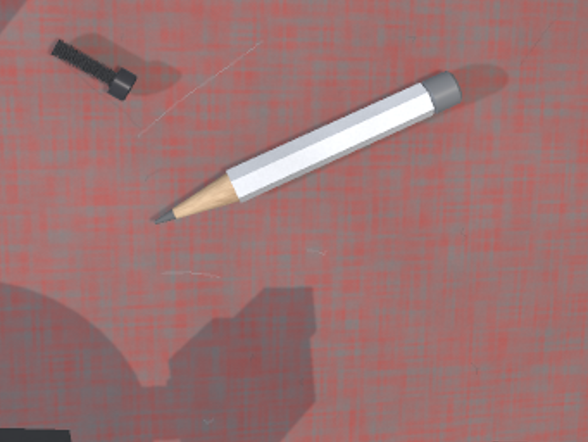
Based on this photo, what's the distance between the bolt @ (90, 66) and point (500, 216)?
Answer:
My estimate is 12.2cm.
Please tell me the depth of point (6, 7) as seen from the camera.
Answer:
Looks like 23.2cm.
Measure how far the pencil @ (323, 145) and point (119, 137) are from each other.
Answer:
~5.4cm
How far into the scene is point (125, 244), counting from the camera?
Answer:
Roughly 25.0cm from the viewpoint.
How much distance separates the camera from the bolt @ (90, 66)?
Answer:
23.2cm from the camera.
i need the depth for the pencil @ (323, 145)
Answer:
24.2cm.
Camera-to-point (119, 137) range?
Answer:
24.3cm, roughly.
From the camera, how far is point (387, 99)?
Answer:
Point (387, 99) sits about 24.6cm away.
